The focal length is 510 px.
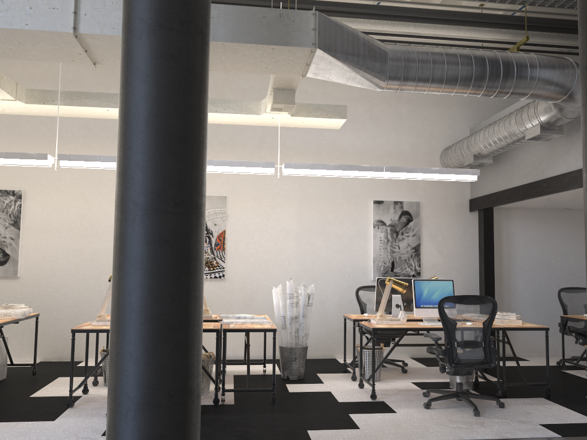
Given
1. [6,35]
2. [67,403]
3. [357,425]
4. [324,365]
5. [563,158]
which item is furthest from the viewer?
[324,365]

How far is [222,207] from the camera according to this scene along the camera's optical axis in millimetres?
7305

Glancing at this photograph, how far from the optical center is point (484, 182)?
742 centimetres

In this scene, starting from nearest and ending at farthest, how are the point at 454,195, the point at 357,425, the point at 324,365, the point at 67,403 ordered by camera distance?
the point at 357,425, the point at 67,403, the point at 324,365, the point at 454,195

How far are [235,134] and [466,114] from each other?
142 inches

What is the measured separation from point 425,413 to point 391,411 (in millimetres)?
304

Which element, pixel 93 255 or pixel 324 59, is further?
pixel 93 255

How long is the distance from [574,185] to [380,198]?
2801mm

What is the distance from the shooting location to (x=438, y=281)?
5689 millimetres

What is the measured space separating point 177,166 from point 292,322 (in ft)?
11.4

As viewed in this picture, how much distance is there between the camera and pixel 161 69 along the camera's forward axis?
9.38ft

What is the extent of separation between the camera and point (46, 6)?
145 inches

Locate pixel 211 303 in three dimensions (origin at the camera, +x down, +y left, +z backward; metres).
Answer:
(1.08, 1.16, -7.23)

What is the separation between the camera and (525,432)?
4.15m

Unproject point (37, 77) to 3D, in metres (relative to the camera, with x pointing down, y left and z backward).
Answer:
(-2.13, 3.61, -7.17)

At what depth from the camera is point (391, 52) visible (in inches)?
161

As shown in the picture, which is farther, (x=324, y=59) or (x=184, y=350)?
(x=324, y=59)

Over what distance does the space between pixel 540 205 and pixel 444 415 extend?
14.0ft

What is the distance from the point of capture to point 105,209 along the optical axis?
7.15 metres

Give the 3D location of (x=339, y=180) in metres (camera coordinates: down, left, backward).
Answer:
(-0.70, -0.68, -7.59)

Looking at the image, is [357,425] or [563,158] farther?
[563,158]

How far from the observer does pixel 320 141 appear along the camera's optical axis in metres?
7.61

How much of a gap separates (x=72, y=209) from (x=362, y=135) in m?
4.32
